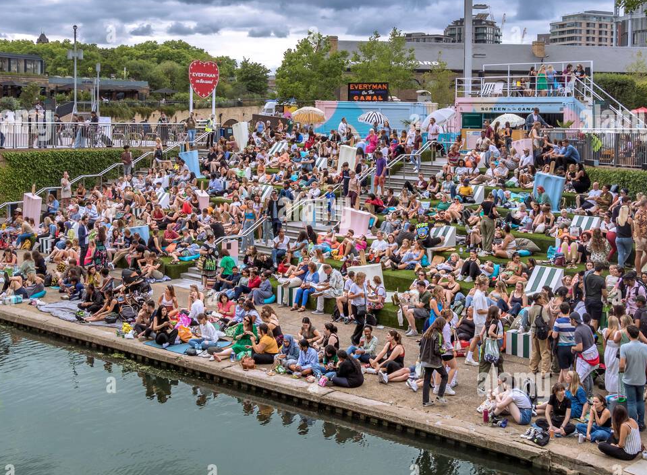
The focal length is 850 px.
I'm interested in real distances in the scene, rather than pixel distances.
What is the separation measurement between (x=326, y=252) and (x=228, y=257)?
2.53 metres

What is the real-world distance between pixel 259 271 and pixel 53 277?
20.1ft

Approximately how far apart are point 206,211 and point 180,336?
941 cm

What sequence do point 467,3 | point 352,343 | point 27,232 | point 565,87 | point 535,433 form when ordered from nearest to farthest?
point 535,433, point 352,343, point 27,232, point 565,87, point 467,3

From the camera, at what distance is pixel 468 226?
21.9 m

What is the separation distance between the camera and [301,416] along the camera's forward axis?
14505 mm

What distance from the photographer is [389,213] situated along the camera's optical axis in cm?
2331

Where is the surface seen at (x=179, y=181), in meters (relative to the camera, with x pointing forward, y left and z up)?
(30.97, 5.26, 2.05)

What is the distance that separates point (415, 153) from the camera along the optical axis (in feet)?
96.3

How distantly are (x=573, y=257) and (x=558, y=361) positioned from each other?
5.41m

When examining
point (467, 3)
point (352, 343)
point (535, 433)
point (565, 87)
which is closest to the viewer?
point (535, 433)

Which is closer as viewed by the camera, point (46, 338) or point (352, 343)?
point (352, 343)

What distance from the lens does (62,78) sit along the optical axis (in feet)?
261

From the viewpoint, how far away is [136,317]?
1910 cm

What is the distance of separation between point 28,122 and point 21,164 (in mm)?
2126

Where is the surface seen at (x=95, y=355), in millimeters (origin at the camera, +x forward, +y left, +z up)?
(18388, 4962, -2569)

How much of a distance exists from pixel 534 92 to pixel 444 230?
14.8 m

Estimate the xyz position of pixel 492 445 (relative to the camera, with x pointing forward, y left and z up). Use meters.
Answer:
(12.44, -2.48, -3.06)

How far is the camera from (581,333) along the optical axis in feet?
44.3

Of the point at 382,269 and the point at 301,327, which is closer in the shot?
the point at 301,327

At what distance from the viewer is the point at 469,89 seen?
118 feet

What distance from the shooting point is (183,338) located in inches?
698

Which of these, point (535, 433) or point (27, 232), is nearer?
point (535, 433)
